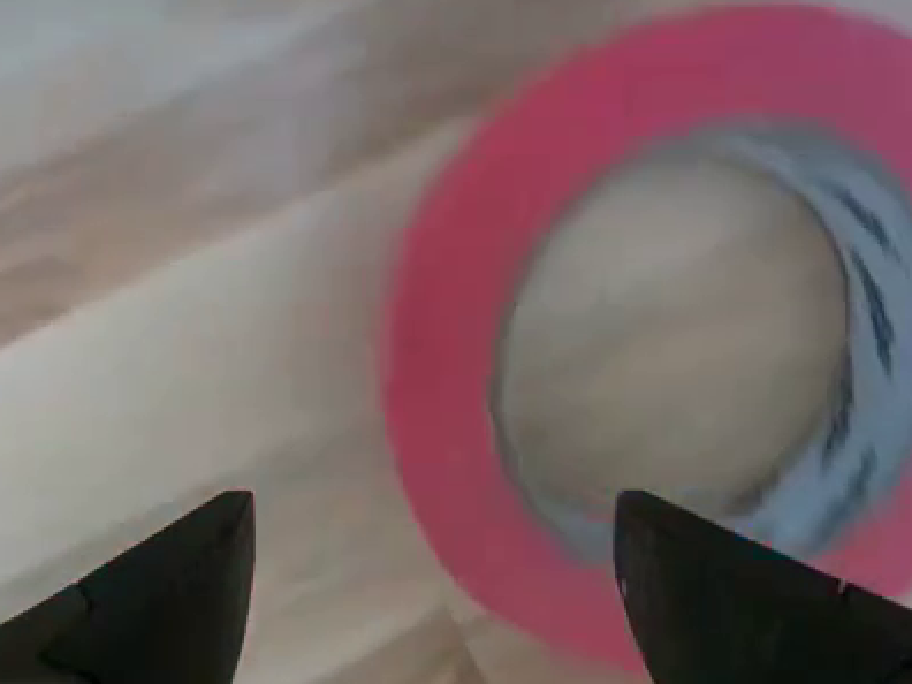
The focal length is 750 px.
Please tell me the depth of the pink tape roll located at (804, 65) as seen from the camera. roughly 119 mm
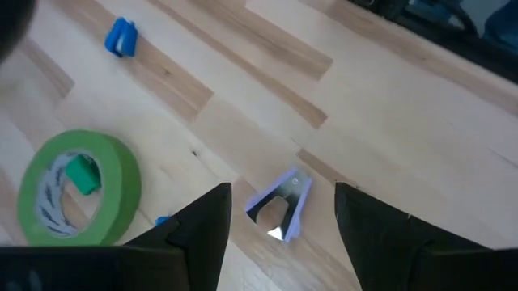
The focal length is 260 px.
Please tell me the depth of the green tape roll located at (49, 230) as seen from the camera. roughly 240 mm
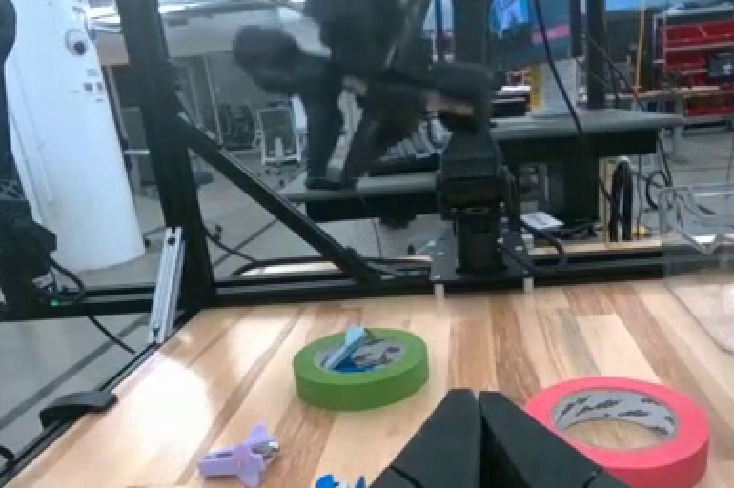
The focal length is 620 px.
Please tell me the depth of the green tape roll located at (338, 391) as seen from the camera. roughly 506 mm
